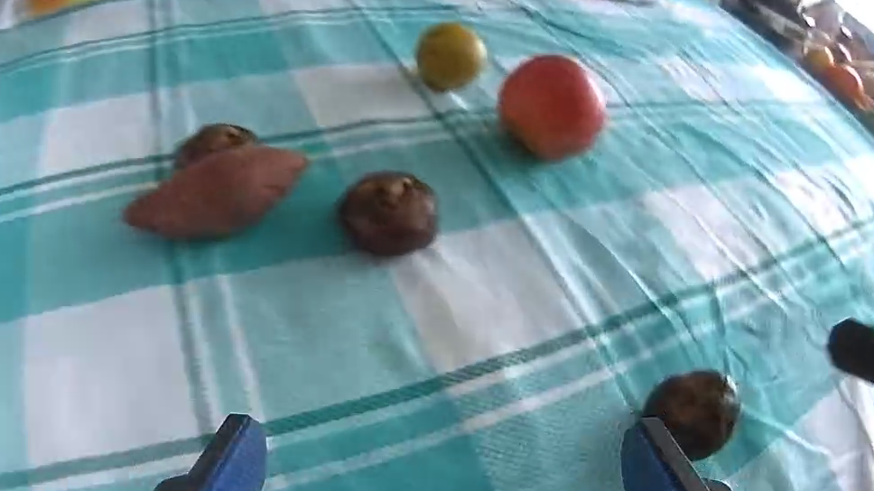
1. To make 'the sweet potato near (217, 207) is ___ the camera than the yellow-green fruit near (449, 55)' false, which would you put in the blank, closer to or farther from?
farther from
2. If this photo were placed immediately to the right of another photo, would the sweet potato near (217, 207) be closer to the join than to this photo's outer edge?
yes
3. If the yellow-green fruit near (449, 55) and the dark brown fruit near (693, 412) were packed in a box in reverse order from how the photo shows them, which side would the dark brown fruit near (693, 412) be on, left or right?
left
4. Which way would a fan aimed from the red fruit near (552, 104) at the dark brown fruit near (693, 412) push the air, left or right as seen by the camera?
right
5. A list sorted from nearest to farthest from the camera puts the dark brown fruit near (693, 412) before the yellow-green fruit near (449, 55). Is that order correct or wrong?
correct
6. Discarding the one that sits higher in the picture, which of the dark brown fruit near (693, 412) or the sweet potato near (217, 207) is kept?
the dark brown fruit
